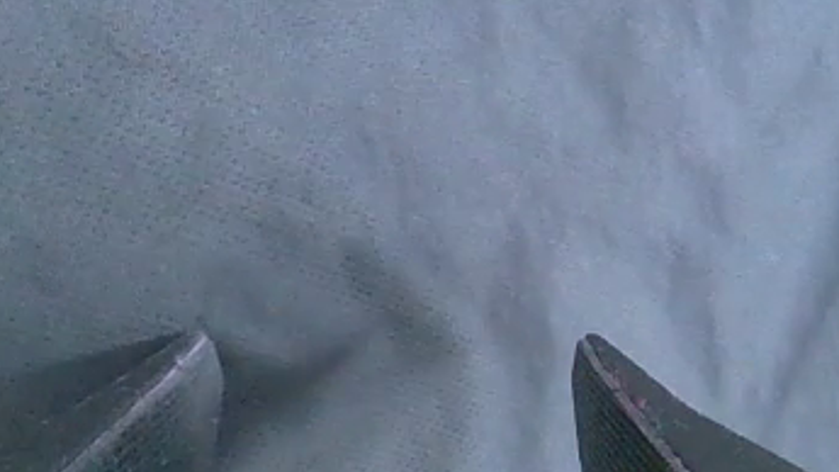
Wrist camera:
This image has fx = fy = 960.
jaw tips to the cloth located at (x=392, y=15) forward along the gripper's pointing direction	4.7 cm
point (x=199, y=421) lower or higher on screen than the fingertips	lower
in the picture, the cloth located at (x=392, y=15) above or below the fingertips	above
